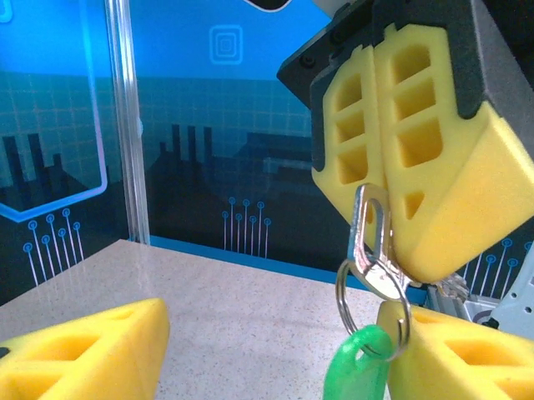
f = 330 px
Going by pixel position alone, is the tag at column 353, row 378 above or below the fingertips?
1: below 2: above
1

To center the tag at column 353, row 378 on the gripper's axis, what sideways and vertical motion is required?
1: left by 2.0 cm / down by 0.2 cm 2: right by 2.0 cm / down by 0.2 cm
2

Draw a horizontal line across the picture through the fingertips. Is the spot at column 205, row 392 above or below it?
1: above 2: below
2

